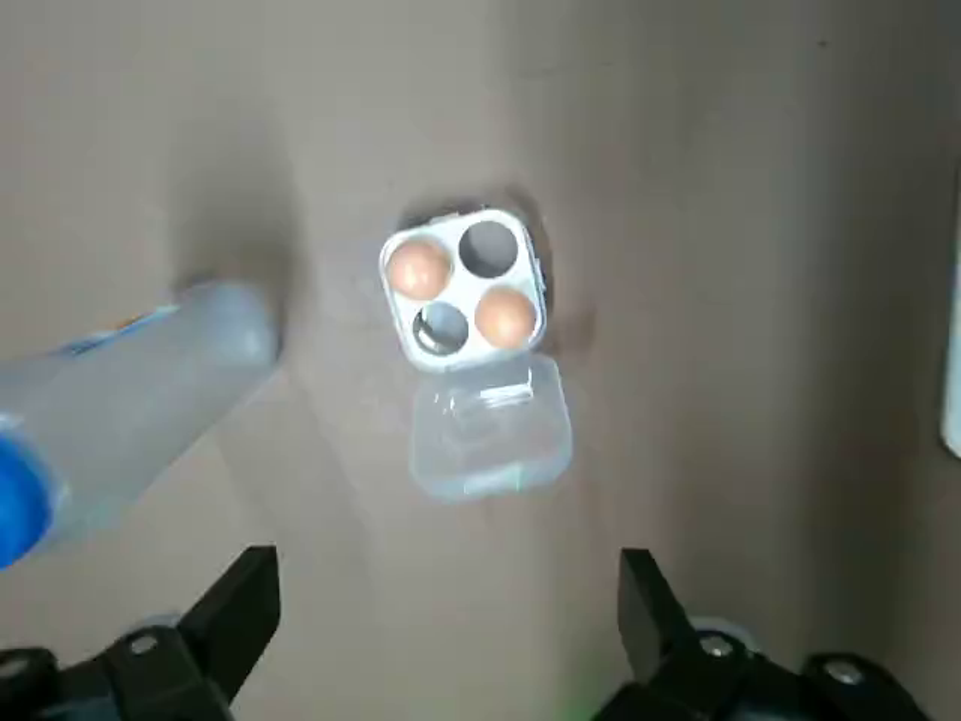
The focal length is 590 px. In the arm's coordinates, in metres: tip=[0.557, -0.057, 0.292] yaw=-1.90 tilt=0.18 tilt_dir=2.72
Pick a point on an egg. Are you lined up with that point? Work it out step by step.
Egg: at (505, 316)
Spot straight below the gripper: (483, 328)
Error right in the image ≈ 0.015 m
Error up in the image ≈ 0.009 m
Image right, in the arm's axes = (cos(yaw), sin(yaw)) = (cos(-1.90), sin(-1.90)) = (-0.323, -0.946)
Image up, in the arm's axes = (-sin(yaw), cos(yaw)) = (0.946, -0.323)
Move = error right × image right + error up × image up = 0.015 × (-0.323, -0.946) + 0.009 × (0.946, -0.323) = (0.004, -0.017) m
New position = tip + move = (0.557, -0.057) + (0.004, -0.017) = (0.561, -0.074) m
Length of the move = √(0.004² + (-0.017)²) = 0.017 m
Lined up (within 0.02 m)? 0.017 < 0.02, so yes
